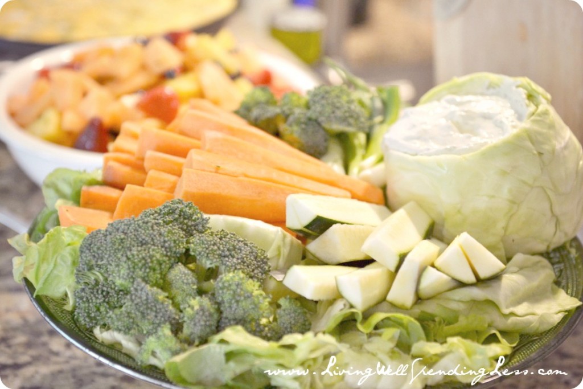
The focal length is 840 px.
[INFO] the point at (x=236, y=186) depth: 0.623 metres
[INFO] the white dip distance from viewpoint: 0.631 metres
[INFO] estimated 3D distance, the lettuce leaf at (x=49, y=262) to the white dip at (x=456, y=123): 0.310 metres
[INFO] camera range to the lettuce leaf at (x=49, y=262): 0.572 metres
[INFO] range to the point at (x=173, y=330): 0.528 metres
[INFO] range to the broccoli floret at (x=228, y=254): 0.547 metres
